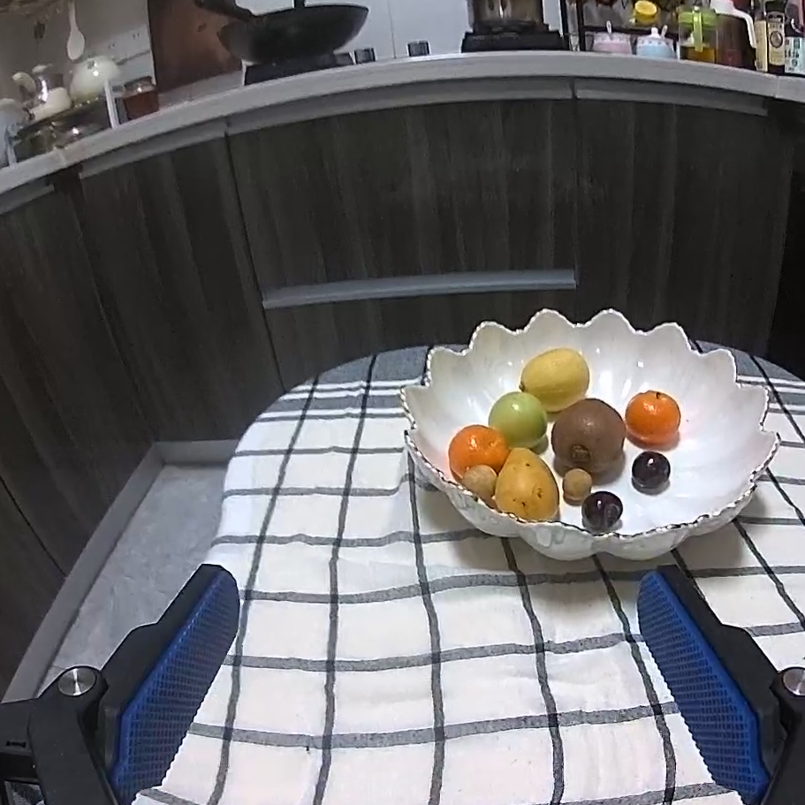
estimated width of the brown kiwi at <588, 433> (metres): 0.055
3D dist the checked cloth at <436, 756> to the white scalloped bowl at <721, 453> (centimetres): 30.2
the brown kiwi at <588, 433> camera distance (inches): 15.0
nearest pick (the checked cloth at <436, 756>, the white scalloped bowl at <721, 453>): checked cloth
